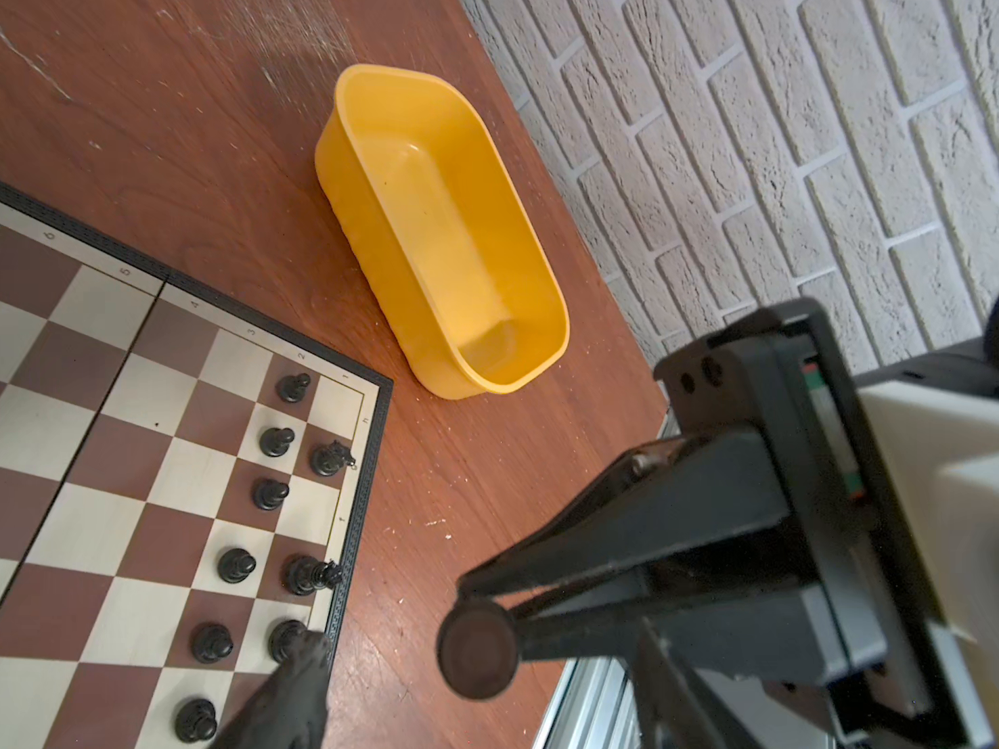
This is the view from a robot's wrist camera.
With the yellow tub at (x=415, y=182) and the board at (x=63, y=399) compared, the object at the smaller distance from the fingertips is the board.
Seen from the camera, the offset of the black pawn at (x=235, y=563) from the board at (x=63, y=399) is 3 inches right, 3 inches down and 1 inch forward.
